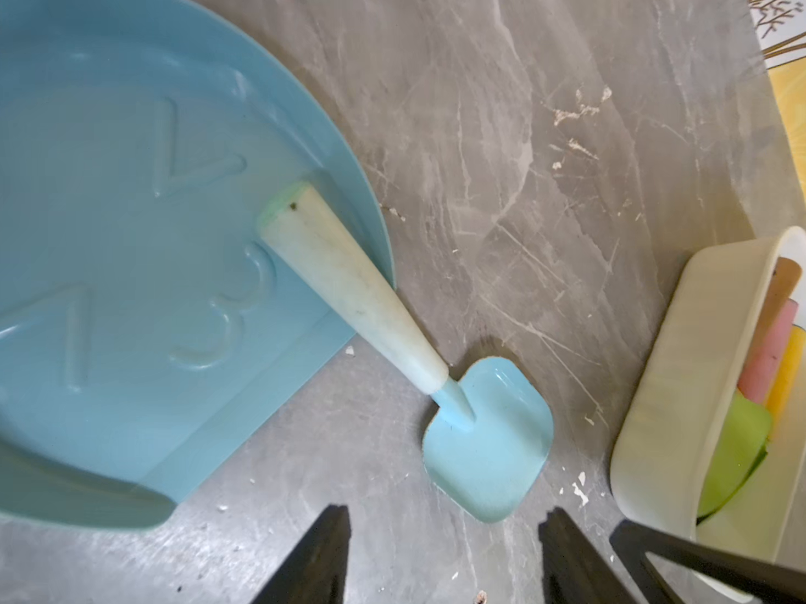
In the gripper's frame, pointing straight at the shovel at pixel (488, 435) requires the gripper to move down.
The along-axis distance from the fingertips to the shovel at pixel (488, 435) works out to 0.10 metres.
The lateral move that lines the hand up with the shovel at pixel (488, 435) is 0.03 metres to the right.
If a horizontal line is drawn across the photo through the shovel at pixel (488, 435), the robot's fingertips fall below it.
